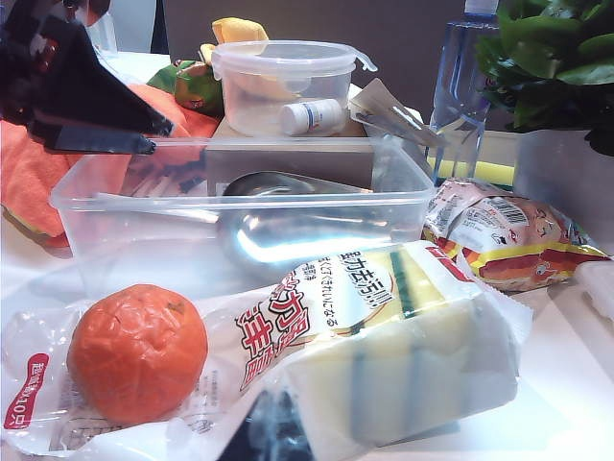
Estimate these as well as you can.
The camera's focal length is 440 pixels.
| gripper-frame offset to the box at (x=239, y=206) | Left 4.3 centimeters, then down 2.9 centimeters, then forward 21.3 centimeters. |
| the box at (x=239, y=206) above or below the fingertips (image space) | Above. |
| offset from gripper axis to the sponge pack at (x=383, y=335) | Right 4.5 centimeters, then down 5.1 centimeters. |
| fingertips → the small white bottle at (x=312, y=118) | 40.2 centimeters. |
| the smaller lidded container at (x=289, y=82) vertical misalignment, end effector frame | Up 3.8 centimeters. |
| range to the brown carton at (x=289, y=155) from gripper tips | 35.7 centimeters. |
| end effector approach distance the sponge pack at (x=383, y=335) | 9.2 centimeters. |
